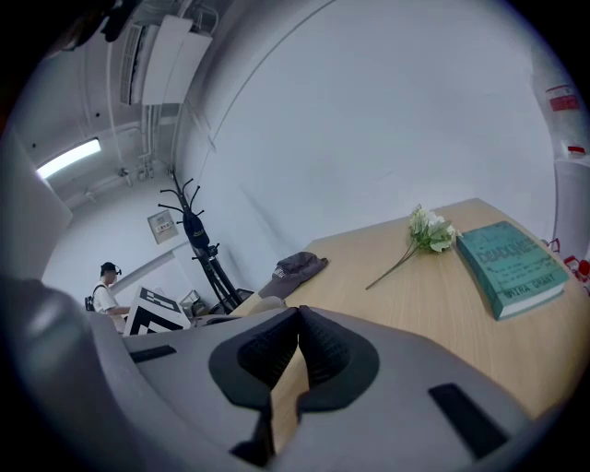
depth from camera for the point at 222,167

about 4.9 feet

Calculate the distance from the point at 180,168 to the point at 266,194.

about 9.5 feet

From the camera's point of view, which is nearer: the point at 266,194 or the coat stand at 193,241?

the coat stand at 193,241

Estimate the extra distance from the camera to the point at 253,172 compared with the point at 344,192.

about 1.3 feet

